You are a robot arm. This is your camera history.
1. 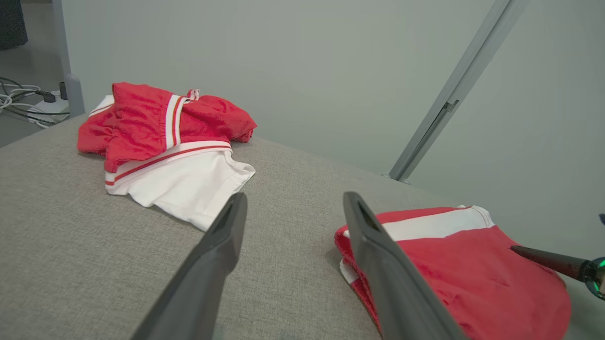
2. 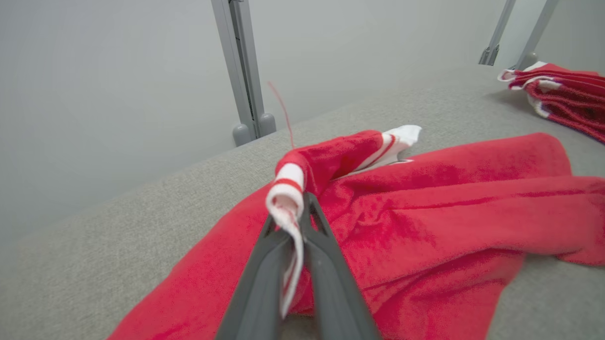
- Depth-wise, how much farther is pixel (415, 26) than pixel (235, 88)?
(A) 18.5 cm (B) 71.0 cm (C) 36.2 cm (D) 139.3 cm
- A
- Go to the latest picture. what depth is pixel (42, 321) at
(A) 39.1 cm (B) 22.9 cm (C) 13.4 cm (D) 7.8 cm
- C
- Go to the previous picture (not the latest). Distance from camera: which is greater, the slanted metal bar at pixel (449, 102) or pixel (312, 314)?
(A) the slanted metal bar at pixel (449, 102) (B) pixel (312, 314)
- A
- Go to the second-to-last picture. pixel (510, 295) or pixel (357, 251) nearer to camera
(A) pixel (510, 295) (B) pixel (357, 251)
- B
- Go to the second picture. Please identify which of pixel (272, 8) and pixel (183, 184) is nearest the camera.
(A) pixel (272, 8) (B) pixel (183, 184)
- B
